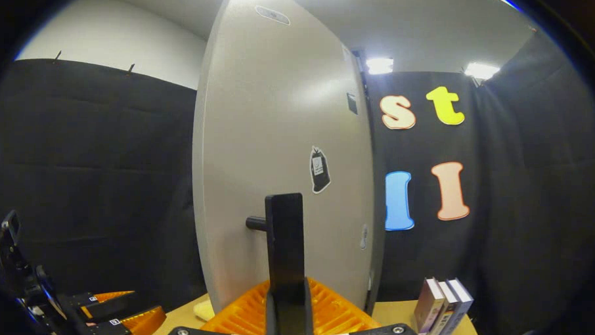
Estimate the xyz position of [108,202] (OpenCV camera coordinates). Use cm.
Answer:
(-97.0, 17.7, 74.0)

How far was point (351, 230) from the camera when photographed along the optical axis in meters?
0.287

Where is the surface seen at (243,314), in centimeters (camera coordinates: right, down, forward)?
(-2.9, 9.0, 8.5)

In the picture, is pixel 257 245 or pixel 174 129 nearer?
pixel 257 245

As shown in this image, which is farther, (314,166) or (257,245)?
(314,166)

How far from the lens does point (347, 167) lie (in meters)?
0.290

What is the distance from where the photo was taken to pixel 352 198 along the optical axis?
11.63 inches

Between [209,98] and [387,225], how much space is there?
0.923 meters

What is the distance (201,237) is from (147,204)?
3.618 ft

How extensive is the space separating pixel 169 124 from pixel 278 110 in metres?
1.215

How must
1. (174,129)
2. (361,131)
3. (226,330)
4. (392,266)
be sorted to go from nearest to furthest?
(226,330)
(361,131)
(392,266)
(174,129)

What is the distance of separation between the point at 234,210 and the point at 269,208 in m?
0.031

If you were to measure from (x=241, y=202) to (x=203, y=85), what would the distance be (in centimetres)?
10.0

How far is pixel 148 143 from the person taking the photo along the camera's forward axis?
97.9cm

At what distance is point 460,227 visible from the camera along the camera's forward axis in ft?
2.328

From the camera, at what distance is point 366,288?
33.4 cm

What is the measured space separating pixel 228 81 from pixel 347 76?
0.275m

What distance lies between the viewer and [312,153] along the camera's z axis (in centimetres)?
22.0

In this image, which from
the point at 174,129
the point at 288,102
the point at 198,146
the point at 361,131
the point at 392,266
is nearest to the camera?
the point at 198,146

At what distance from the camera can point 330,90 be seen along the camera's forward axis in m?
0.281

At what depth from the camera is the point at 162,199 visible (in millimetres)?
973

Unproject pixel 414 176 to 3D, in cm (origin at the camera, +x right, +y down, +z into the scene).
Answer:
(53.3, 3.5, 85.5)

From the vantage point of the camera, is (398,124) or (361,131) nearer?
(361,131)
